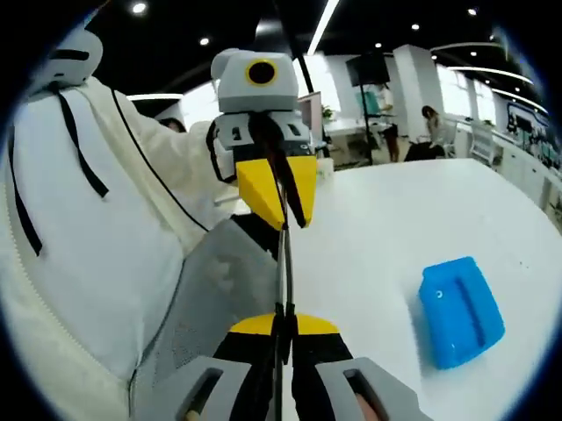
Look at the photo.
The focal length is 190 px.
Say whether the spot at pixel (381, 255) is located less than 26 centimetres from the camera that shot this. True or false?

false

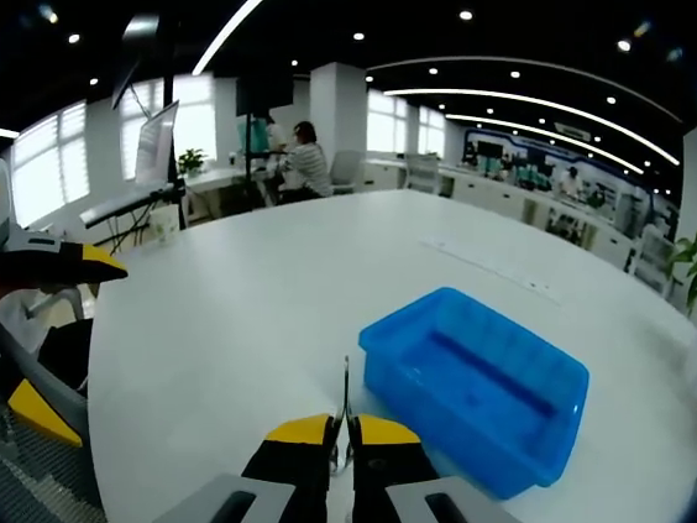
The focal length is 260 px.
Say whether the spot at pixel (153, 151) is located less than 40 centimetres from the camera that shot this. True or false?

false

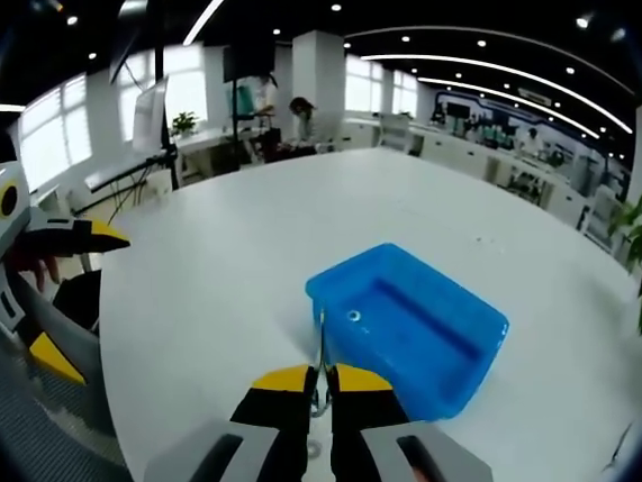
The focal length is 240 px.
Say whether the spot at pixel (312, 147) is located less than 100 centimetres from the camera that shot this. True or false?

false

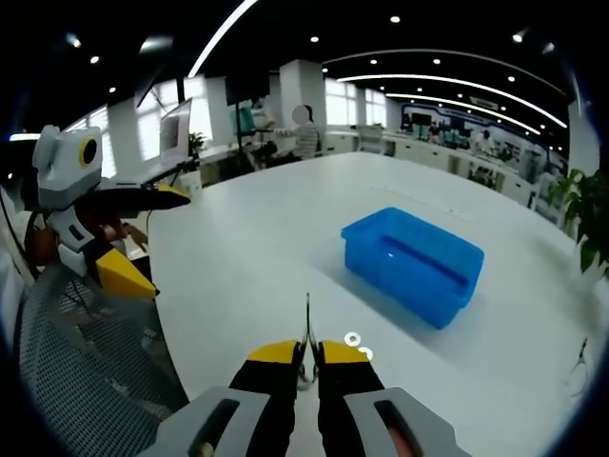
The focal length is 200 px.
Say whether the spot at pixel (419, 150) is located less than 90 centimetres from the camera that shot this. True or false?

false

